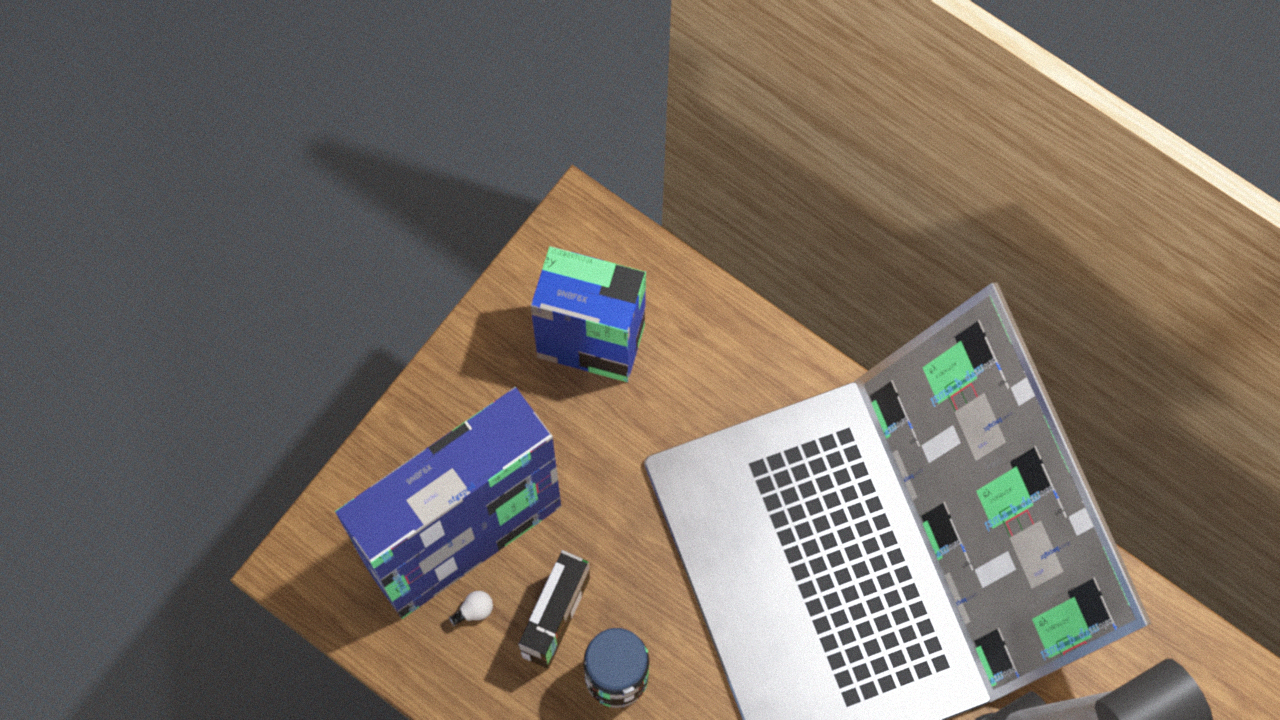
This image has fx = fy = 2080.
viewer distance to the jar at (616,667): 1.94 meters
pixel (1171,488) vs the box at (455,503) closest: The box at (455,503)
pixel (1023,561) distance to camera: 1.98 meters
